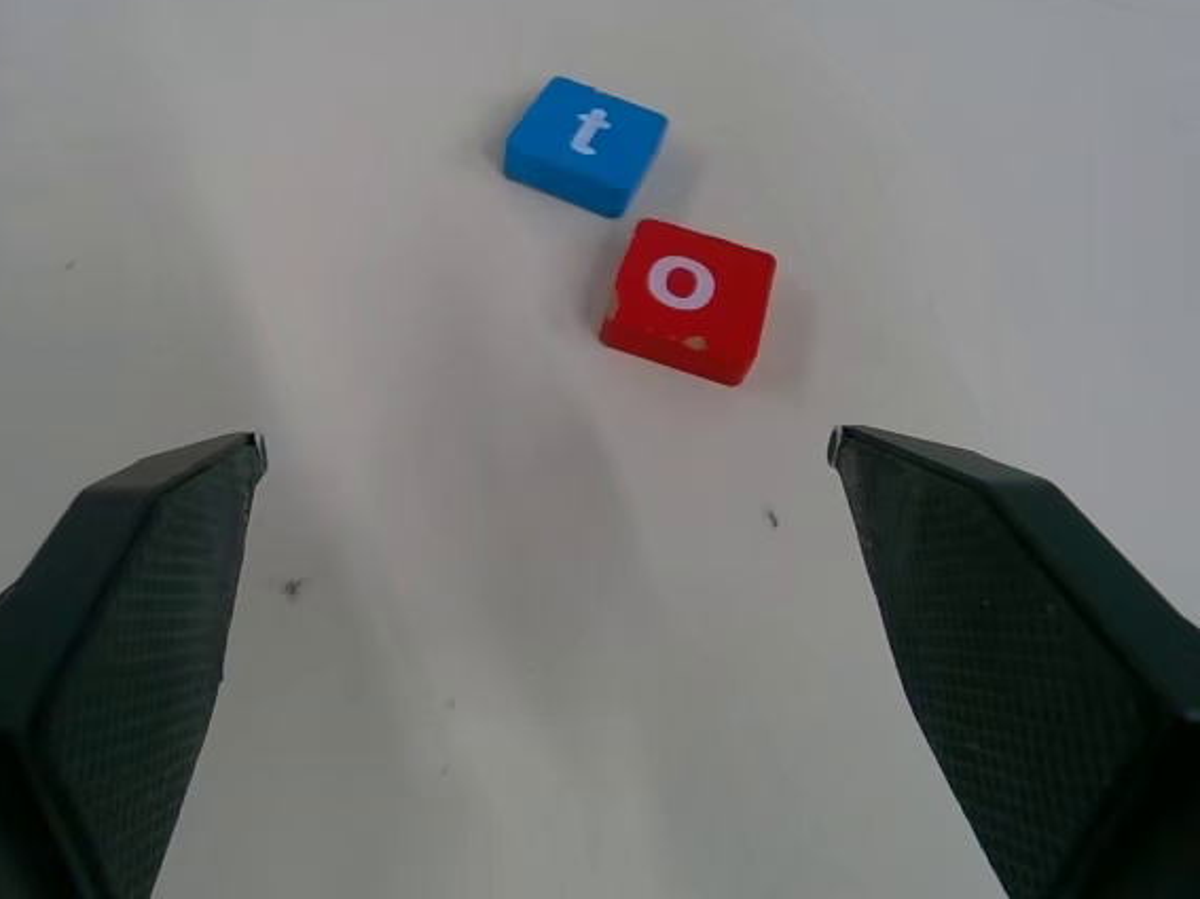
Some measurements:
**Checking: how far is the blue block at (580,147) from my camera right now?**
8 inches

